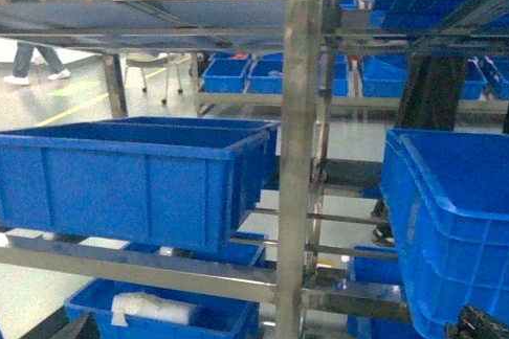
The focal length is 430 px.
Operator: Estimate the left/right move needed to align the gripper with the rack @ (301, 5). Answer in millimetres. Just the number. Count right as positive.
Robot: 59
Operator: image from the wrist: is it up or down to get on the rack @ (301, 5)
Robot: up
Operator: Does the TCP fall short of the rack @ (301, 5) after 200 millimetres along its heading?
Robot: Yes
